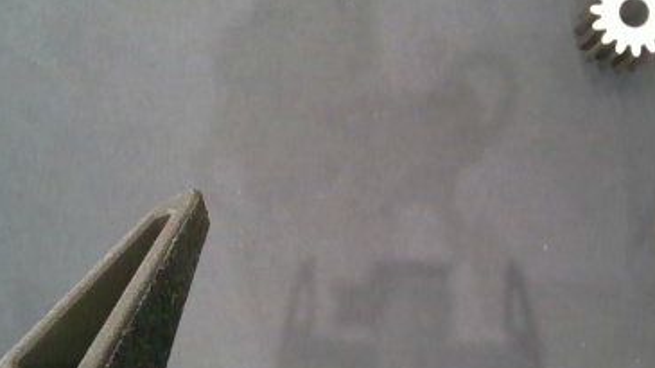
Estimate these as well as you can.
Pixel (589, 45) — depth, in centimetres? Answer in JSON.
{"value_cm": 29.6}
Pixel (487, 214) — depth, in centimetres? Answer in JSON.
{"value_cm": 29.7}
Pixel (494, 17) — depth, in centimetres? Answer in JSON.
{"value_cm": 30.9}
Pixel (104, 271) — depth, in centimetres? Answer in JSON.
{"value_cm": 9.7}
Pixel (632, 13) — depth, in centimetres? Answer in JSON.
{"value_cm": 28.6}
Pixel (54, 210) — depth, in centimetres? Answer in JSON.
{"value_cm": 31.9}
Is pixel (288, 266) less than 20cm from the camera? Answer in JSON.
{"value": false}
